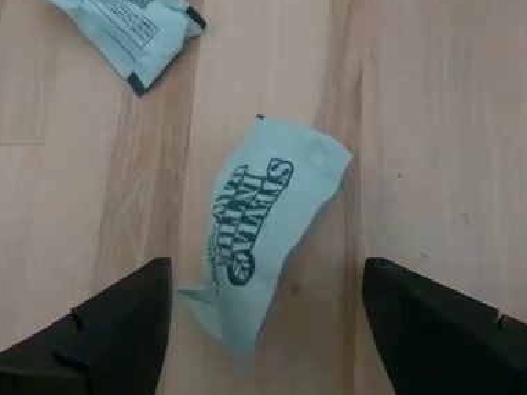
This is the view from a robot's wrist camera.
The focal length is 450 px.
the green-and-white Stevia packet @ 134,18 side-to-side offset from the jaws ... Left by 37 millimeters
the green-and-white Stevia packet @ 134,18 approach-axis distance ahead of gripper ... 48 millimeters
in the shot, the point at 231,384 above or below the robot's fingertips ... Below
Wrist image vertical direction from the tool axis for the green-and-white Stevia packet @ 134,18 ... Up
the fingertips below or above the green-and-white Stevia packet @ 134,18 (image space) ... Below
